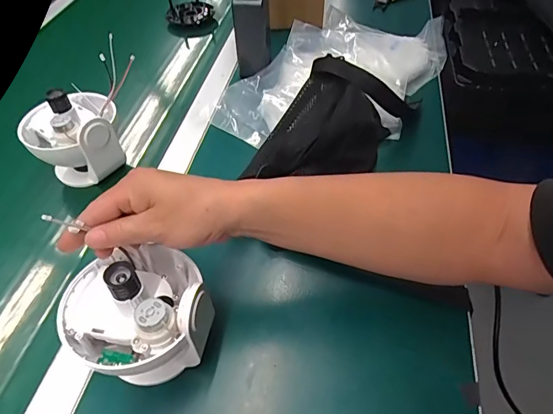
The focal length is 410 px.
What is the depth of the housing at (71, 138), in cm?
51.8
